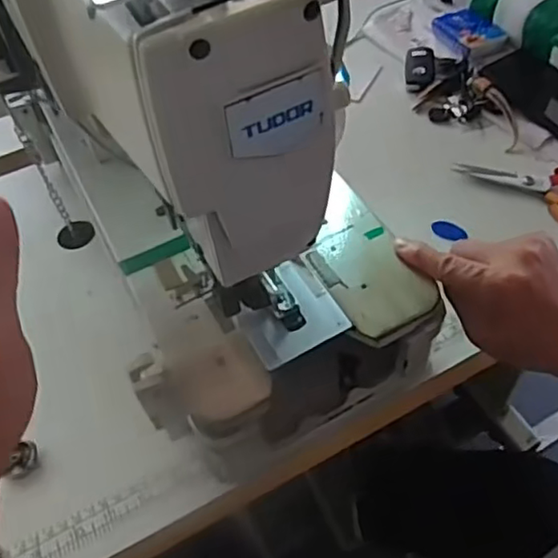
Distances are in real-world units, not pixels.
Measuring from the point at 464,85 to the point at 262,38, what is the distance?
52.7 centimetres

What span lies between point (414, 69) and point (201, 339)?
0.464 metres

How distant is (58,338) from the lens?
1.789 feet

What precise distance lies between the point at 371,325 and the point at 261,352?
7.5cm

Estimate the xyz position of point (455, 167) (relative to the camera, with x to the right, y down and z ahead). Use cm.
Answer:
(18.1, -11.5, 63.7)

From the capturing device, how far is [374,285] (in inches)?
17.44

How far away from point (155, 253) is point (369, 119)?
0.326 m

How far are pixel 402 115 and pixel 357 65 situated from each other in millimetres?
123

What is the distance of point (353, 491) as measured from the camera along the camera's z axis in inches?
43.08

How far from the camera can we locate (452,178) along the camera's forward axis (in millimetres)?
633

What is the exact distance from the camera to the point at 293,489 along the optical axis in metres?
1.140

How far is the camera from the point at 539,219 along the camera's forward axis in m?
0.588

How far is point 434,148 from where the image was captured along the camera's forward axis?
2.155ft

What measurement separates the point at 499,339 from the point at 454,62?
1.323 feet

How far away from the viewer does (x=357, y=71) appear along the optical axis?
76.1 cm

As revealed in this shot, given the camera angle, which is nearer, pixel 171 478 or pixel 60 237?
pixel 171 478

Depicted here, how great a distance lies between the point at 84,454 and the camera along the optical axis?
1.614ft

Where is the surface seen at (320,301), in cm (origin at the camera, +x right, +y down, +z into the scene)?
(2.9, 1.4, 43.5)

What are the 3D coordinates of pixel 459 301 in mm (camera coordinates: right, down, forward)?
(124, 14, 435)
